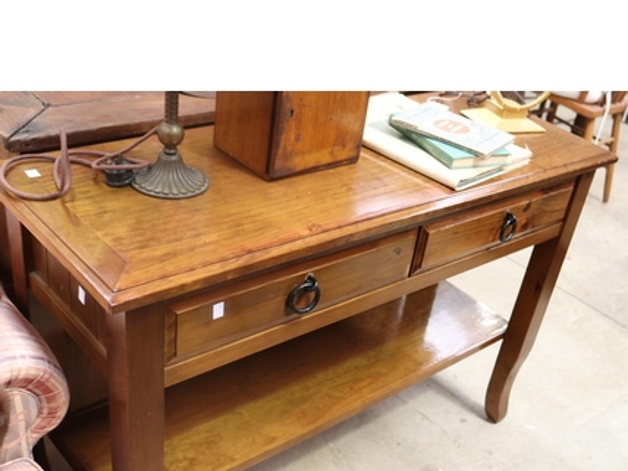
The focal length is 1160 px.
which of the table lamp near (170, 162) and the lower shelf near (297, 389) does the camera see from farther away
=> lower shelf
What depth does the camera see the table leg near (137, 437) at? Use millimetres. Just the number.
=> 2010
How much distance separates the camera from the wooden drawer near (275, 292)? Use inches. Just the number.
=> 80.5
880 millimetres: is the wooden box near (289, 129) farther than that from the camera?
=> Yes
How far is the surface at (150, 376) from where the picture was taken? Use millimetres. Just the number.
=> 1942
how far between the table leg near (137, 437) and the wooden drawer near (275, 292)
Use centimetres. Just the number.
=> 34.9
